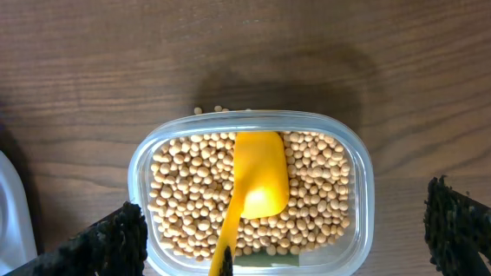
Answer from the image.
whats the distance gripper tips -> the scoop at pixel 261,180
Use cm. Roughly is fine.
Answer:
9
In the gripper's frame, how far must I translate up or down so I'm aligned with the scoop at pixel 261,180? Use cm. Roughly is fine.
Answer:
down by 4
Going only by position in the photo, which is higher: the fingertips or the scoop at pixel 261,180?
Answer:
the scoop at pixel 261,180
